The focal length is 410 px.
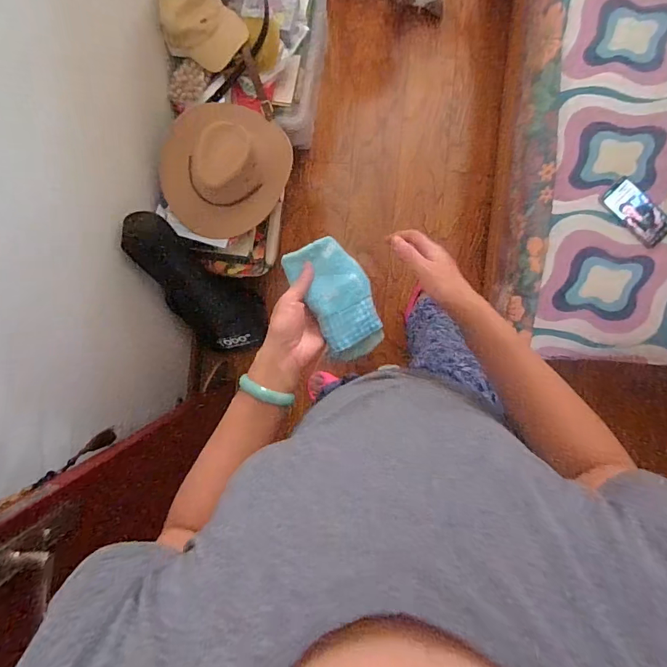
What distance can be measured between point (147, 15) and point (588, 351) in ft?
4.26

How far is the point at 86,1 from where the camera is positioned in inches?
29.64

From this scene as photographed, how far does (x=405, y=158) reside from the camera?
1363mm

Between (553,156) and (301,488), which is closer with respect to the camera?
(301,488)

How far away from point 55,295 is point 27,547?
1.437 ft

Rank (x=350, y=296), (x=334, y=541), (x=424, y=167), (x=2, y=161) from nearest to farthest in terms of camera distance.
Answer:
(x=334, y=541) < (x=350, y=296) < (x=2, y=161) < (x=424, y=167)

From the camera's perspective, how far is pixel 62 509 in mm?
671

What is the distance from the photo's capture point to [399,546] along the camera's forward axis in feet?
0.81

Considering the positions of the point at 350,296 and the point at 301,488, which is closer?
the point at 301,488

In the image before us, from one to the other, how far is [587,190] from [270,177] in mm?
748

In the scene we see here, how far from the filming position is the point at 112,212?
0.91 meters

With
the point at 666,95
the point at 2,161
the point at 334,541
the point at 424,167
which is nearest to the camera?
the point at 334,541

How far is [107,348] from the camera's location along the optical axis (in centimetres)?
96.2

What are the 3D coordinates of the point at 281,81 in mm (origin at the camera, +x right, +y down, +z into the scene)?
(-142, -696, 1077)

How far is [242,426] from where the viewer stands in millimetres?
465

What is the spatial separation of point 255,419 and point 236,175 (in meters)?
0.74

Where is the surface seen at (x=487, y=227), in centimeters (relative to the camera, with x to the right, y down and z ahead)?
(51.3, -35.8, 135.6)

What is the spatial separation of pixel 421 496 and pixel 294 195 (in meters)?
1.29

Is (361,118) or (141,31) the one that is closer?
(141,31)

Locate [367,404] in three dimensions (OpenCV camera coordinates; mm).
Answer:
(34, 69, 425)

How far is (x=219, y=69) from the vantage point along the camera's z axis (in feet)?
3.32

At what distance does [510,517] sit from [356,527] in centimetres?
9.1

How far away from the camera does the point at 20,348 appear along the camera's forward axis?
29.45 inches
